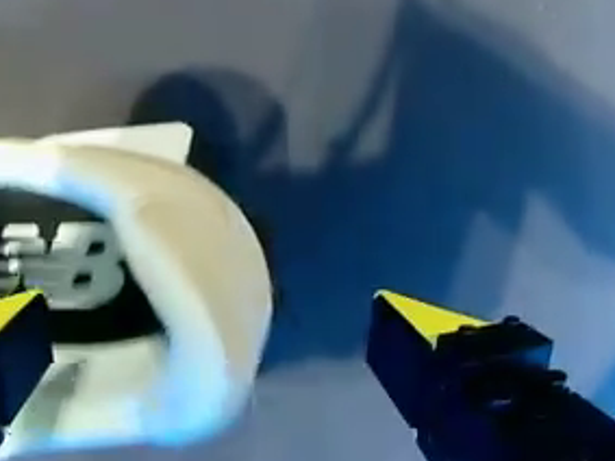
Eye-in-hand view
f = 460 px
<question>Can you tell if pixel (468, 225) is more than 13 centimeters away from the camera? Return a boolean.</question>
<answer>true</answer>
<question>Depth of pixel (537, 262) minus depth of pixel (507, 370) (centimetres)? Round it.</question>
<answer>18</answer>
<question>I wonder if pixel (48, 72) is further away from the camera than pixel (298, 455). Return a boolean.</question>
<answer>false</answer>
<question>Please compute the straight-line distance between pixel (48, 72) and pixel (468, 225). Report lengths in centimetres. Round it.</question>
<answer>21</answer>
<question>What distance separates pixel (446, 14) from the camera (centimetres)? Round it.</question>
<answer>21</answer>
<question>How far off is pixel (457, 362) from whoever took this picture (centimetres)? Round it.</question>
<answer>8</answer>
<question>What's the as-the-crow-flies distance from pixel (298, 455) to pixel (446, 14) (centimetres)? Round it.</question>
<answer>24</answer>
